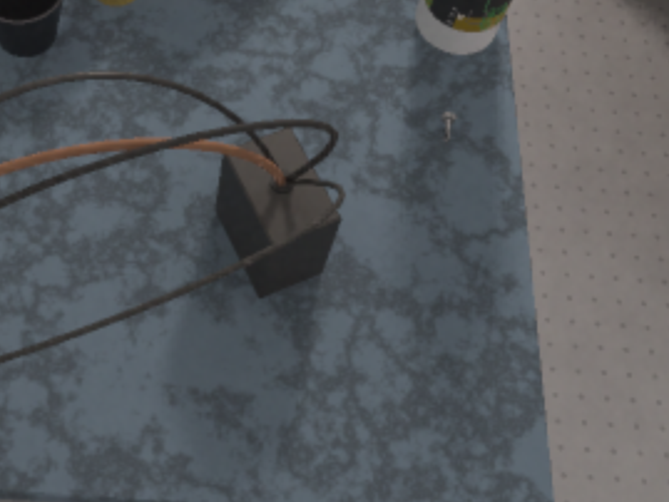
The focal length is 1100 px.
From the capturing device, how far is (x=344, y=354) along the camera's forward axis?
3.301 ft

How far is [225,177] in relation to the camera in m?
0.964

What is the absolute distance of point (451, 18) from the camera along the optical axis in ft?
3.654

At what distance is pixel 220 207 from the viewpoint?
1.019 metres

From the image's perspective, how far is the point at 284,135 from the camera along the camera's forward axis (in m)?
0.951

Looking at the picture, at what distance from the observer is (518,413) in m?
1.010
